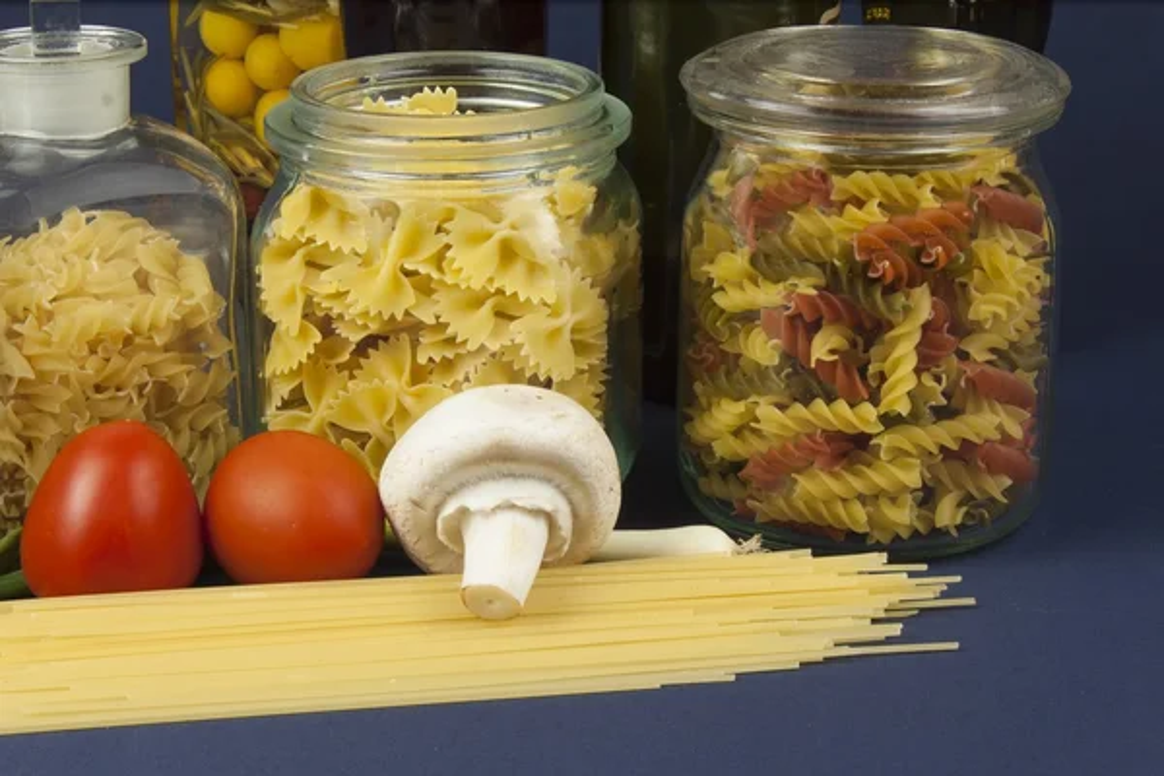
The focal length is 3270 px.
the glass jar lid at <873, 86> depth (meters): 0.913
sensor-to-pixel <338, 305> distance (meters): 0.901
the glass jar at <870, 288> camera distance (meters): 0.893
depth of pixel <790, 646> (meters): 0.862
